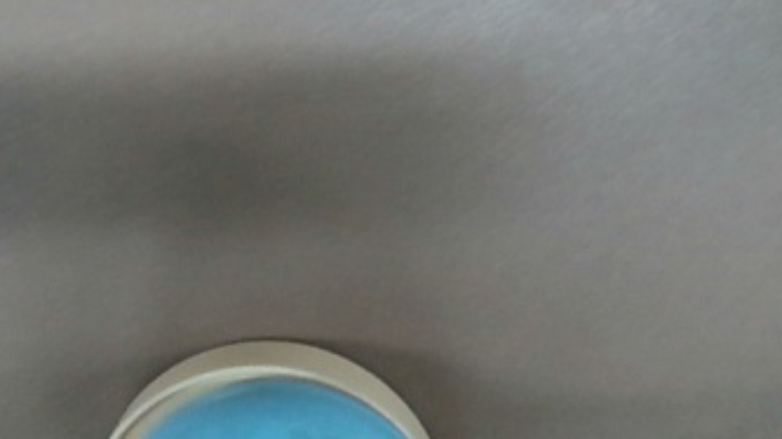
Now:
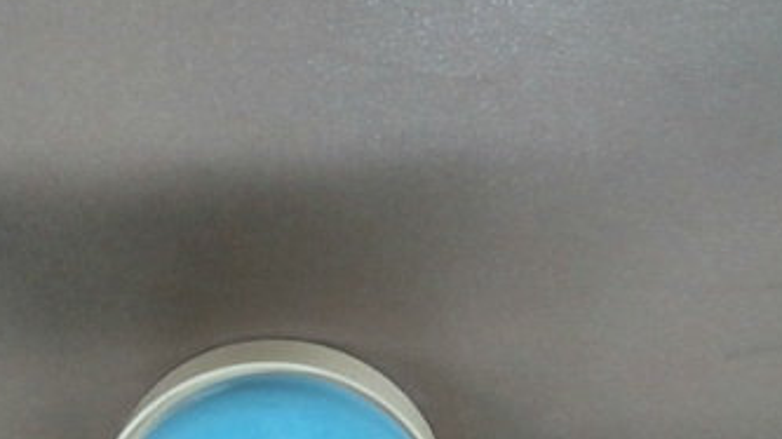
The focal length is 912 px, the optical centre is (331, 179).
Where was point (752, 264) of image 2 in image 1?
out of view
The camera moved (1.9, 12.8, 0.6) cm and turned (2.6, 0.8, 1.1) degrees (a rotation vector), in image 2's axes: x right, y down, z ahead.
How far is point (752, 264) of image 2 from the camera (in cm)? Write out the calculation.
Same point in image 1: out of view, so can't triangulate
Depth by eye ≈ 16.0 cm
